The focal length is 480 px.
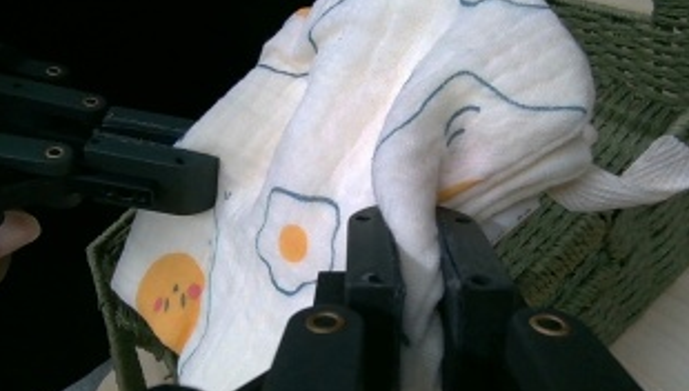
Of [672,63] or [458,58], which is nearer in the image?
[458,58]

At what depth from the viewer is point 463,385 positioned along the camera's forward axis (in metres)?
0.075

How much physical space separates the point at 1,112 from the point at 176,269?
0.253 ft

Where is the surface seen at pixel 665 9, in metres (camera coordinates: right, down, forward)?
(0.192, -0.111, 0.284)

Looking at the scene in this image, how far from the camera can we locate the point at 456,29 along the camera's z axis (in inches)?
4.32

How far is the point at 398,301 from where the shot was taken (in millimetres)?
78

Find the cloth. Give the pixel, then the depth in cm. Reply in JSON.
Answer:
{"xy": [412, 98], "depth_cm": 10.2}

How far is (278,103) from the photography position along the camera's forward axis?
16.6 cm

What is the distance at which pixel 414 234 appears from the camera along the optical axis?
9.2 centimetres

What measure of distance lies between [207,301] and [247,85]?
75mm

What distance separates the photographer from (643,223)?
0.703 feet

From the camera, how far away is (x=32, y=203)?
147 mm

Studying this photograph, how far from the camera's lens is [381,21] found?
124 mm

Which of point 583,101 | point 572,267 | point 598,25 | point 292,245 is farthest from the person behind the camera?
point 598,25

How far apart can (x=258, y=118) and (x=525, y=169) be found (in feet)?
0.314

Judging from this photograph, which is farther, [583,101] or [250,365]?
[250,365]

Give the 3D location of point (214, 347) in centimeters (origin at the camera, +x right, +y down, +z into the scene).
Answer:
(-3.8, 4.5, 14.2)

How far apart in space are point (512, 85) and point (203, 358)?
115 millimetres
